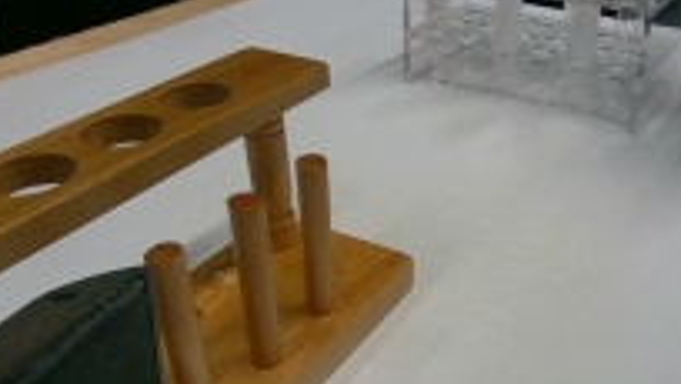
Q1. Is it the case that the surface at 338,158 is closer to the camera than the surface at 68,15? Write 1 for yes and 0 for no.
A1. 1

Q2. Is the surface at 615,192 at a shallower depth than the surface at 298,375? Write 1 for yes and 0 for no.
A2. 0

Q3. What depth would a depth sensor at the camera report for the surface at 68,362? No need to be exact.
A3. The camera is separated from the surface at 68,362 by 7 cm.

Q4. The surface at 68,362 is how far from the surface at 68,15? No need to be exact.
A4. The Euclidean distance from the surface at 68,15 to the surface at 68,362 measures 260 cm.

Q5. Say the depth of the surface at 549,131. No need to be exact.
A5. The distance between the lens and the surface at 549,131 is 40 cm.

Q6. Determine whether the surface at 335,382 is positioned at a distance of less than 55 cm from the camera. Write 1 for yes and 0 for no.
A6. 1

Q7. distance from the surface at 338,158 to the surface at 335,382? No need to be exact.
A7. Between the surface at 338,158 and the surface at 335,382, the distance is 17 cm.

